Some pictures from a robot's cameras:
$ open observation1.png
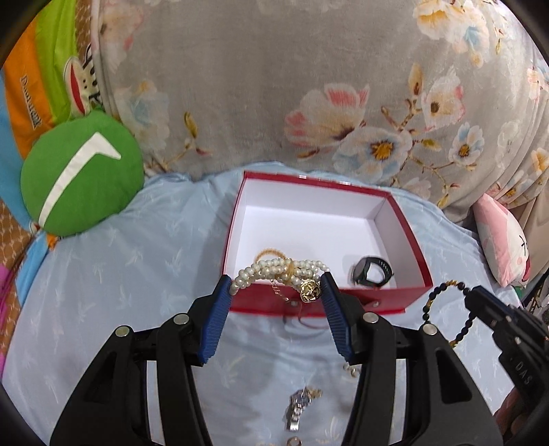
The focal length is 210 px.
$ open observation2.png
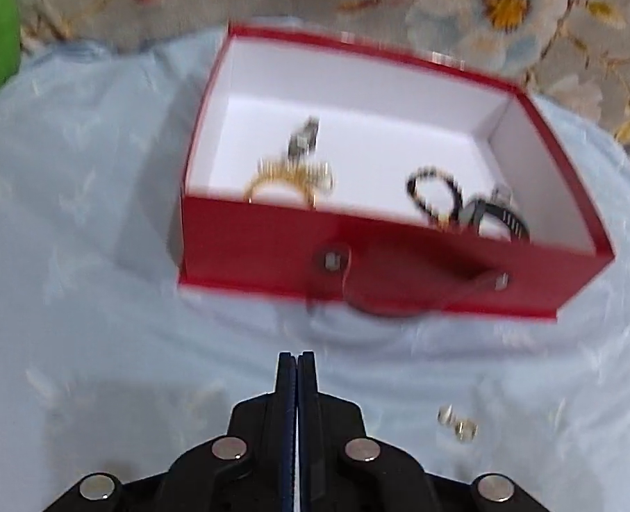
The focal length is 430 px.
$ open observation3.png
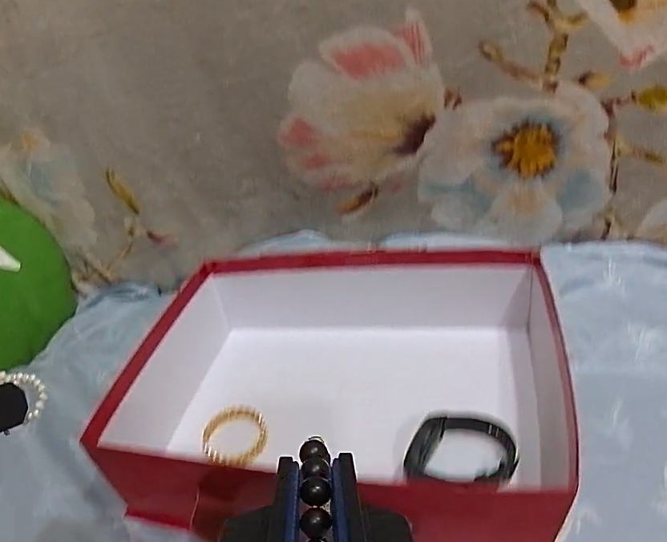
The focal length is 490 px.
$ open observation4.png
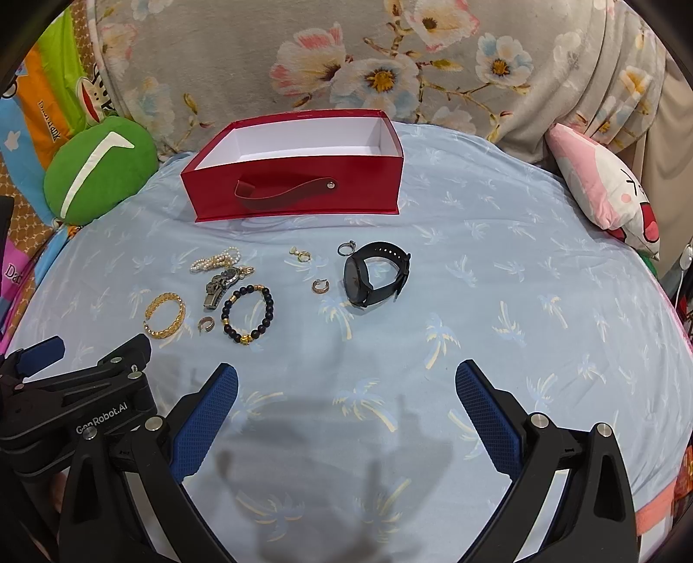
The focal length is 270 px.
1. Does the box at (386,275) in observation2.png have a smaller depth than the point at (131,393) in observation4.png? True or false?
false
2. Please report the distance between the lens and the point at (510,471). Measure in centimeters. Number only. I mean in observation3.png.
31.2
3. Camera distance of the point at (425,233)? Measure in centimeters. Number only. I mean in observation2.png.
25.4
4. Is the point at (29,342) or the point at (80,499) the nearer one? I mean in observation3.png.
point at (80,499)
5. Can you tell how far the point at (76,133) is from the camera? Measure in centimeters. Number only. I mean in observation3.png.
54.0
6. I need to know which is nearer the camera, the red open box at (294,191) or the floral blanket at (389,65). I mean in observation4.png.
red open box
